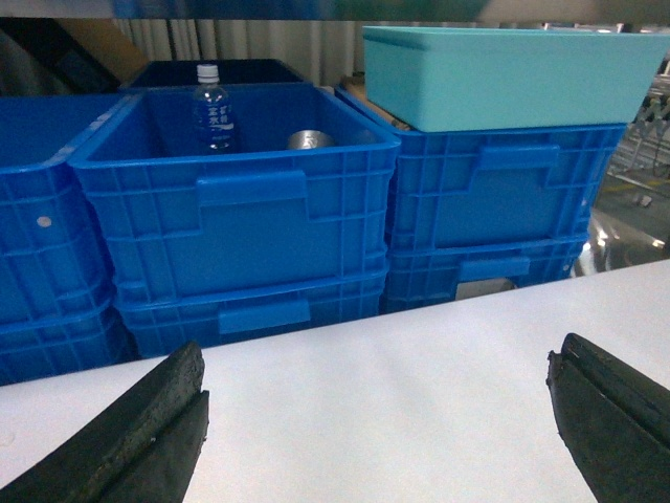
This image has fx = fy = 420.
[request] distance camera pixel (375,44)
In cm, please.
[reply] Somewhere near 57 centimetres.
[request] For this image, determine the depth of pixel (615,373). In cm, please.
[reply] Approximately 8 centimetres.
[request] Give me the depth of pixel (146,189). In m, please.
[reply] The camera is 0.39 metres from pixel (146,189).
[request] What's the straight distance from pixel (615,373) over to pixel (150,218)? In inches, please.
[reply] approx 16 inches
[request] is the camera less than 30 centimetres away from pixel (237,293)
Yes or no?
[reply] no
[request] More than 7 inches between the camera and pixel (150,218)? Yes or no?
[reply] yes
